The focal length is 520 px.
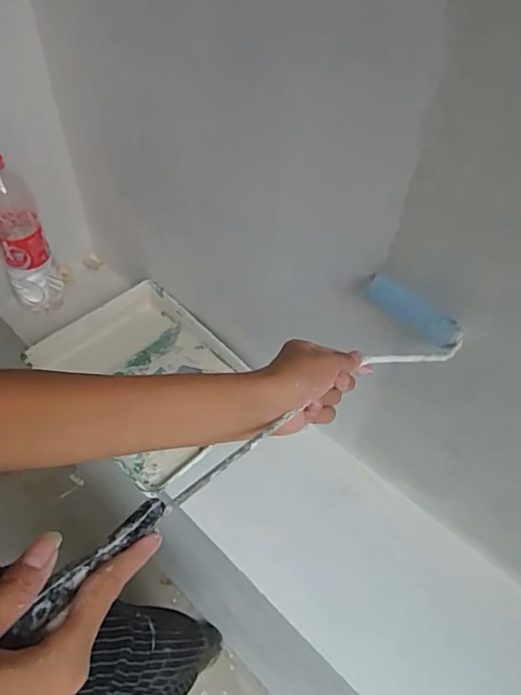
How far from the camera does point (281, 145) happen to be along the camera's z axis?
72.0cm

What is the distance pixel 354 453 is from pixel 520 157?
54.7cm

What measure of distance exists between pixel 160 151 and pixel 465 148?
0.47m

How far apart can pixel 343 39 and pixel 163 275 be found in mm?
526

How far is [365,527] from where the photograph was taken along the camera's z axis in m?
0.81

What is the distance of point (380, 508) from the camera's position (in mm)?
824

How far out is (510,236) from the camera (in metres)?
0.50

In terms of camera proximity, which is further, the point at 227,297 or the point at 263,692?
the point at 263,692

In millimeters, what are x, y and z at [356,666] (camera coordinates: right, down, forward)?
(129, 429, 688)

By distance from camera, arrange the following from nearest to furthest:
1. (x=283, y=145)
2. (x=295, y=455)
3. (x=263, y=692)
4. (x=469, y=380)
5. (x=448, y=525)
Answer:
(x=469, y=380) < (x=283, y=145) < (x=448, y=525) < (x=295, y=455) < (x=263, y=692)

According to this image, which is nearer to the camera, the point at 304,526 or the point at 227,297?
the point at 304,526

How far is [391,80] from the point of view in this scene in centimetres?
57.6

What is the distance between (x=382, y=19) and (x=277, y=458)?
63.7 cm

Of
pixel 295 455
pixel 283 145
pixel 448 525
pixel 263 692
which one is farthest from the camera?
pixel 263 692

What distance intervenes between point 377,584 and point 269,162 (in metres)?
0.64

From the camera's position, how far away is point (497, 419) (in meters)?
0.61

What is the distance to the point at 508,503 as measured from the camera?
2.272 ft

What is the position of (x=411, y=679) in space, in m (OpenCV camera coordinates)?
(0.202, 0.444, 0.681)

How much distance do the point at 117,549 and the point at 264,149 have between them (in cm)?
60.0

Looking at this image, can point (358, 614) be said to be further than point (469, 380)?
Yes

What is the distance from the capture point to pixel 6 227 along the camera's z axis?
3.068 ft

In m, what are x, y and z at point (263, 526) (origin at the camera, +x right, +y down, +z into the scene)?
(0.005, 0.282, 0.810)

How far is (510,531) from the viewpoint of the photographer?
0.72 meters
